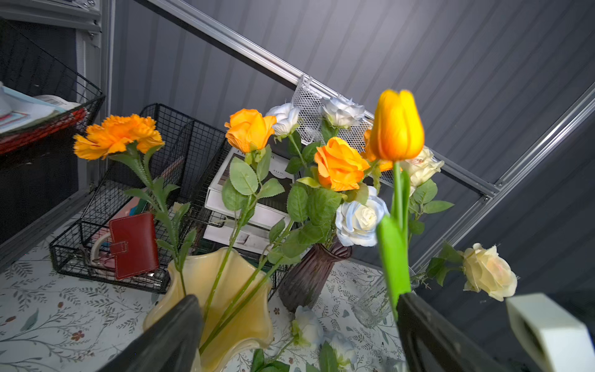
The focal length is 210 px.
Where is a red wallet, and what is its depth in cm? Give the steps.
Pixel: (133, 248)
Edge pixels: (128, 216), (139, 273)
Apparent size = √((139 − 128)² + (273 − 216)²) = 58 px
Actual size ≈ 10.3 cm
Depth = focal length × actual size / apparent size = 210 × 10.3 / 58 = 37.3 cm
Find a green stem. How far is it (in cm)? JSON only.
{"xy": [218, 329], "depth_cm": 29.8}
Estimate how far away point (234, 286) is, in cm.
32.4
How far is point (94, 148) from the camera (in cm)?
19.8
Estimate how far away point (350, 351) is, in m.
0.471
